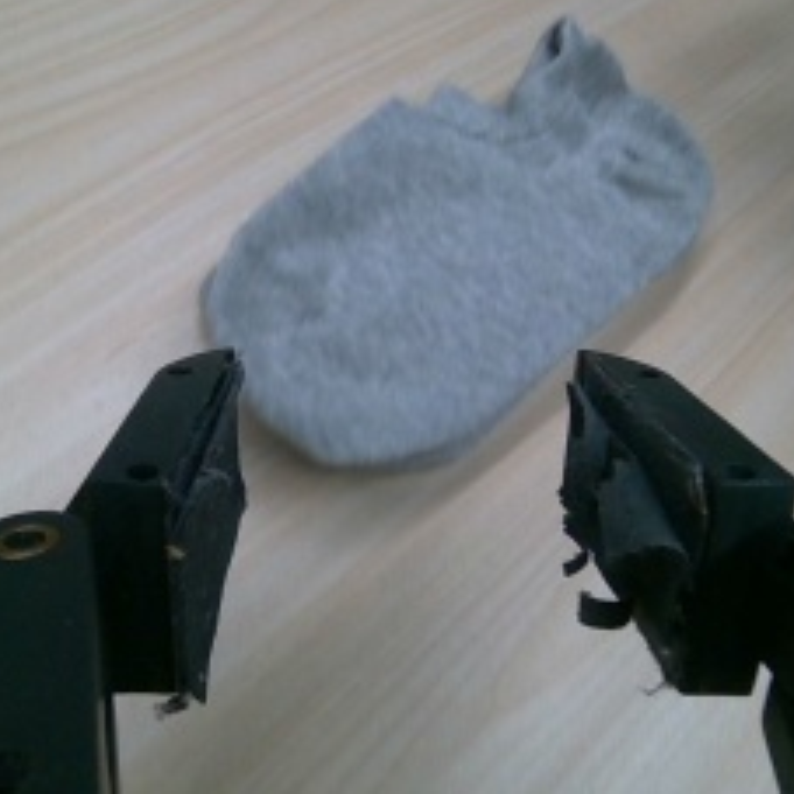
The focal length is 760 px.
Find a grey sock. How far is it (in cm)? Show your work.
Position in the image: (470, 232)
Opposite edges: (348, 134), (554, 362)
Span in the image = √((554 - 348)² + (362 - 134)²) = 307 px
True span ≈ 7.8 cm
Distance from the camera = focal length × true span / span in the image = 760 × 7.8 / 307 = 19.3 cm
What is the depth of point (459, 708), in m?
0.147
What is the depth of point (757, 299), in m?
0.215
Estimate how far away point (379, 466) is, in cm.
17.1
